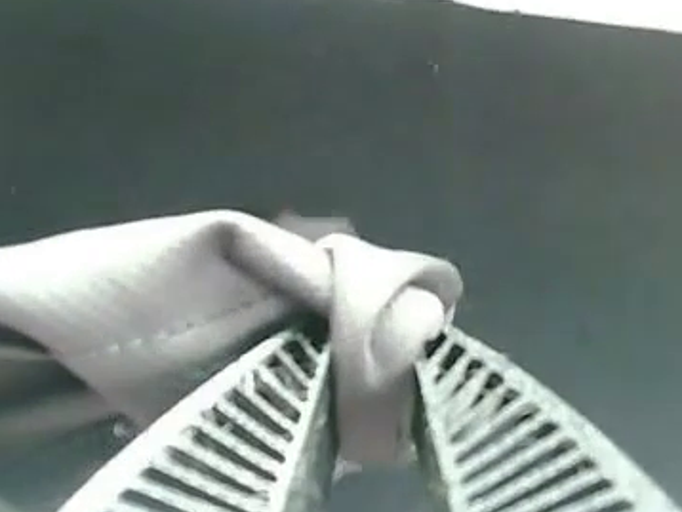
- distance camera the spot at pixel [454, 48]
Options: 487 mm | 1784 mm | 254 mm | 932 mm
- 487 mm
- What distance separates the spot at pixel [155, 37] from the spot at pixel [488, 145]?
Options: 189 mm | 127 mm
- 189 mm
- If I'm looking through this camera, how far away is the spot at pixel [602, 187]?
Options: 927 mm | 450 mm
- 450 mm
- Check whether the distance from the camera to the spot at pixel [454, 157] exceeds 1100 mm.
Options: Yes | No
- No
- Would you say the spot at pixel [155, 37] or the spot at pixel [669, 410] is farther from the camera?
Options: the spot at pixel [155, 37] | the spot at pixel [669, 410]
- the spot at pixel [155, 37]
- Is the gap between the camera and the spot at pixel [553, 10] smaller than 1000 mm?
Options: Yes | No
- Yes
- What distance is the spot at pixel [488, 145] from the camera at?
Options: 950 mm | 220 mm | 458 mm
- 458 mm
